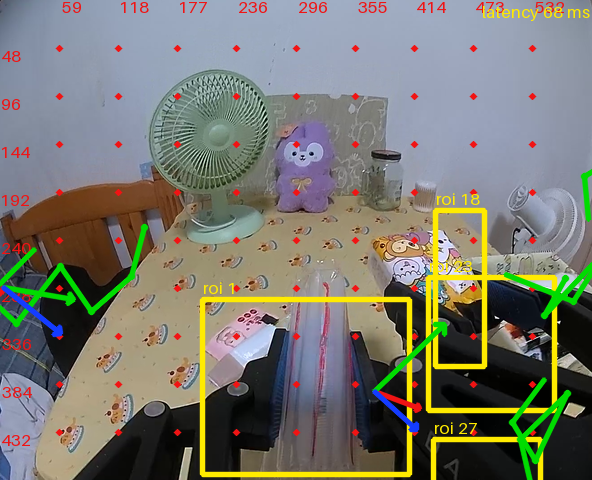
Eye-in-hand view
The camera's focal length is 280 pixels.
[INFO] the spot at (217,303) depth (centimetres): 36.9
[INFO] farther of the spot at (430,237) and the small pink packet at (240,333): small pink packet at (240,333)
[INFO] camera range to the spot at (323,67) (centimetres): 60.1
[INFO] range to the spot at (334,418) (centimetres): 7.4
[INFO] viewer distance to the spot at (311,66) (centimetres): 59.9
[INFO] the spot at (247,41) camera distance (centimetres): 56.1
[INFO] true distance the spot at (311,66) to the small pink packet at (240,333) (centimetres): 63.2
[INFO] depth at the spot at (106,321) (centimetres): 33.3
